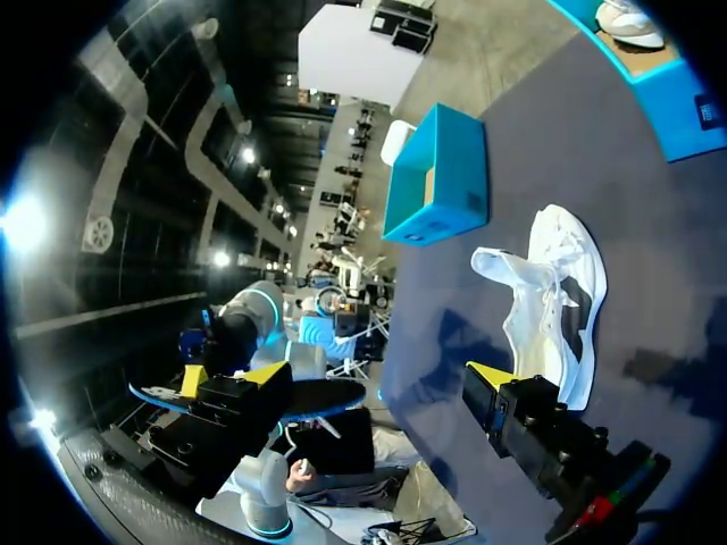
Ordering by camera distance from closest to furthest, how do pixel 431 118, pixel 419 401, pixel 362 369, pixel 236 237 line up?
pixel 431 118 < pixel 419 401 < pixel 362 369 < pixel 236 237

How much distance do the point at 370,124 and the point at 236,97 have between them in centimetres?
398.2

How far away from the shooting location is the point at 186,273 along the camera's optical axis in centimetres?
457.9

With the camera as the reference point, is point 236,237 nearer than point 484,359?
No

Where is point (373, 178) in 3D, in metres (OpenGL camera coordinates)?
(-0.153, 2.462, -5.508)

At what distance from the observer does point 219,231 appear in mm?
5590

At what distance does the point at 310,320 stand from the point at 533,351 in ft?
10.418

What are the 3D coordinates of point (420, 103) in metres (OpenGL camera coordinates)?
(0.720, 3.048, -3.300)

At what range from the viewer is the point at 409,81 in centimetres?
401.4

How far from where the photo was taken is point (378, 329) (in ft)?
10.373

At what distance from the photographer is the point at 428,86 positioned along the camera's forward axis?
9.830ft

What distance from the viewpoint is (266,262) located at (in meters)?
6.836

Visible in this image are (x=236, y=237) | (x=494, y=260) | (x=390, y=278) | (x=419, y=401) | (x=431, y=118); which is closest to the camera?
(x=494, y=260)

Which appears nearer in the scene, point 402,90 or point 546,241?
point 546,241

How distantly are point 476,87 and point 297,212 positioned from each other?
21.430ft

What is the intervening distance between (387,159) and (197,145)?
17.204ft

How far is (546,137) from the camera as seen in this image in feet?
0.973

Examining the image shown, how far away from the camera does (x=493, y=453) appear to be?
31.7cm

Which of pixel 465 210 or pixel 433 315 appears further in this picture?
pixel 433 315

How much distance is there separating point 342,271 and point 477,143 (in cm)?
304.8

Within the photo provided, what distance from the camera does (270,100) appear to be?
16.269 ft

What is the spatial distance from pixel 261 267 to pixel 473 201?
24.079 ft

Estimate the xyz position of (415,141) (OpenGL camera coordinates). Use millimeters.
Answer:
(109, 422, -640)
